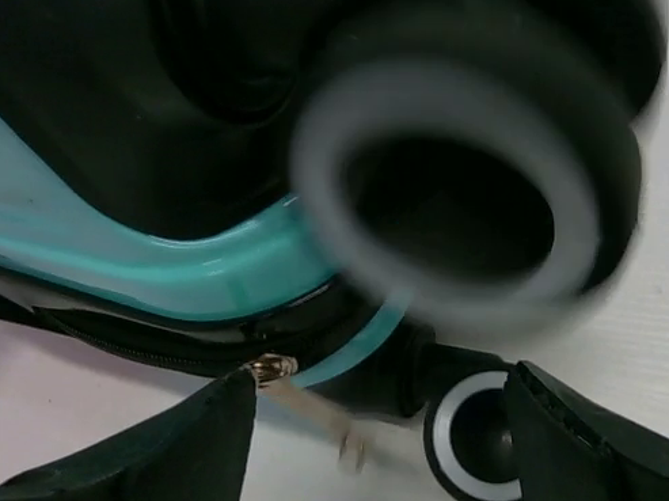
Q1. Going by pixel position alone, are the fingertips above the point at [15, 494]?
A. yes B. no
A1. A. yes

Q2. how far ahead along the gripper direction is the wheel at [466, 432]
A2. 0.014 metres

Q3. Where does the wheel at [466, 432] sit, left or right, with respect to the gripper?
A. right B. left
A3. A. right

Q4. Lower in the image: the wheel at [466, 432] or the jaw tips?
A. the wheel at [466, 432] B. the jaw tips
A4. A. the wheel at [466, 432]

